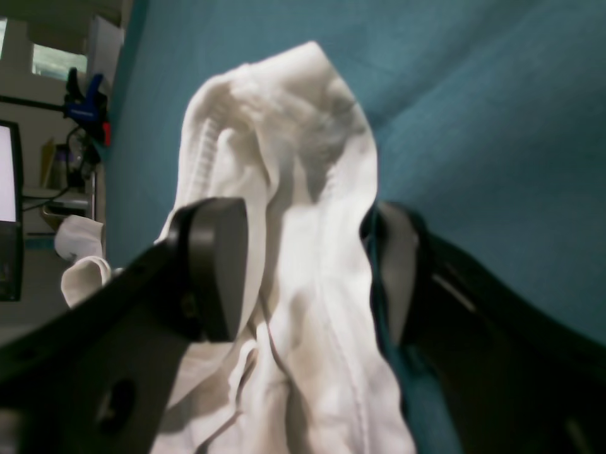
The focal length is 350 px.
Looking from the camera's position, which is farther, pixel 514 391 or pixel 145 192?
pixel 145 192

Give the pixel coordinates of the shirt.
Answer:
(297, 190)

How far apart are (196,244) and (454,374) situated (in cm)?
6.6

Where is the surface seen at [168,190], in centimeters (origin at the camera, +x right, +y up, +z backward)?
(-14.3, 3.9, -37.2)

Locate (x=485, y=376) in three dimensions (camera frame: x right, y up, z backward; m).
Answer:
(0.034, -0.028, -0.064)

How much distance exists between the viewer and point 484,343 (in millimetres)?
64

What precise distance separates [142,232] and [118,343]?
1.494 ft

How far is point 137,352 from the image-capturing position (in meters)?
0.070

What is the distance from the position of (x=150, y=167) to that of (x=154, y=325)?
41.3 cm

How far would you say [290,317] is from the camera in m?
0.154

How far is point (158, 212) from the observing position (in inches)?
16.27

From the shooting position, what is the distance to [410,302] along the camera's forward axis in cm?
8.4

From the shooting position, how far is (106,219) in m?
0.807

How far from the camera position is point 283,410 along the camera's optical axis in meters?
0.154

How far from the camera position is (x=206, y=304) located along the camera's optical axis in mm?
90

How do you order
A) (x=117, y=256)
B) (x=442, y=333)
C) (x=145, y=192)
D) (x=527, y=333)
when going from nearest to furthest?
(x=527, y=333) < (x=442, y=333) < (x=145, y=192) < (x=117, y=256)

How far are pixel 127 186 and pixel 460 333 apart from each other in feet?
1.972

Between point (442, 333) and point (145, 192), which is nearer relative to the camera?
point (442, 333)
